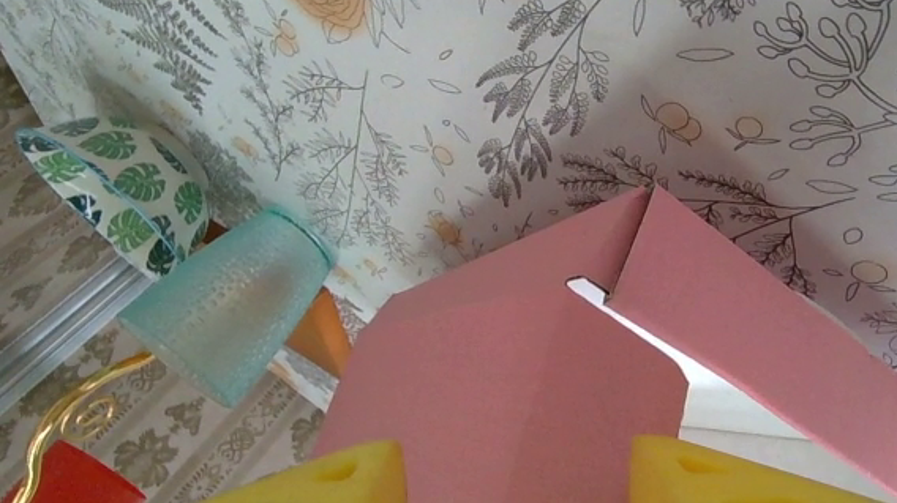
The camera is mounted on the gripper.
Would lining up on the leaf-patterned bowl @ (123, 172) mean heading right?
No.

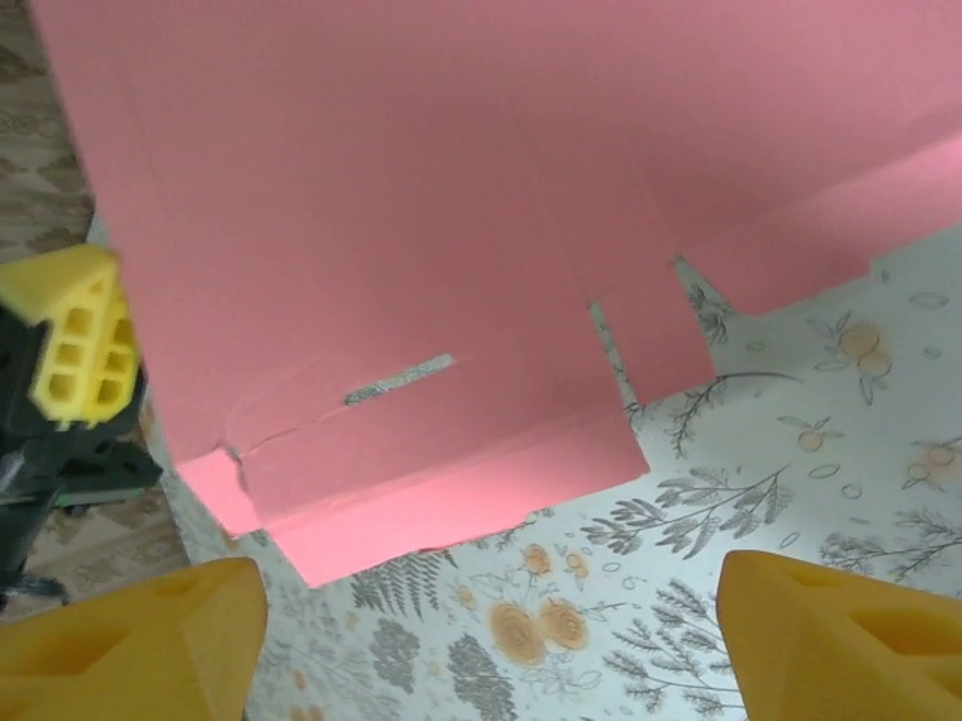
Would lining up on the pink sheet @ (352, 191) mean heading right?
No.

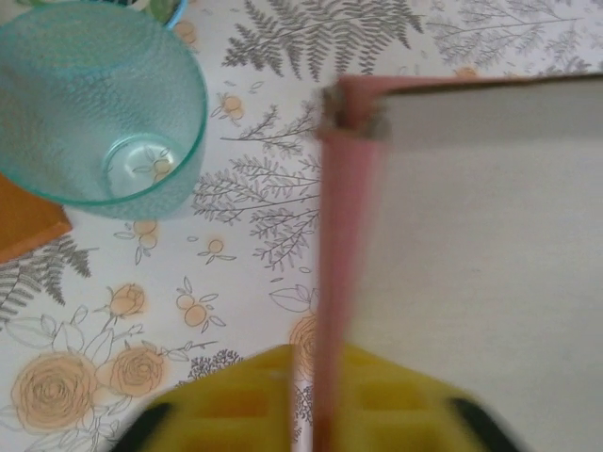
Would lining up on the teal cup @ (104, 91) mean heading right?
No.

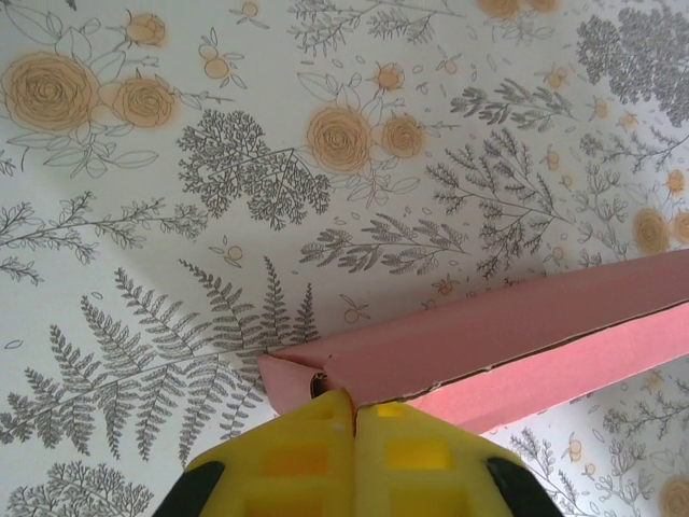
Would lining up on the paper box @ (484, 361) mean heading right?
Yes.

